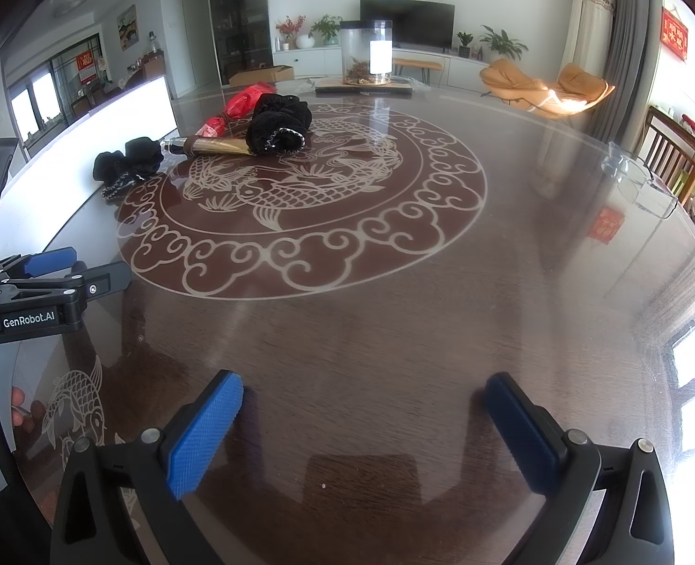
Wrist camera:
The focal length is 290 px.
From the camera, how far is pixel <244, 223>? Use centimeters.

Pixel <244, 223> sits about 18.5 centimeters away.

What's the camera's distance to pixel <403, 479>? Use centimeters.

Looks like 8.9 centimeters.

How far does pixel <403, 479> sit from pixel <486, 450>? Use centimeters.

My estimate is 3.6 centimeters.

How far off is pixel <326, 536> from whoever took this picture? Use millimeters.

Estimated at 75 millimeters.

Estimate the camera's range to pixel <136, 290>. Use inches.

Approximately 6.0 inches.

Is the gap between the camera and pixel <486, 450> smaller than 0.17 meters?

Yes

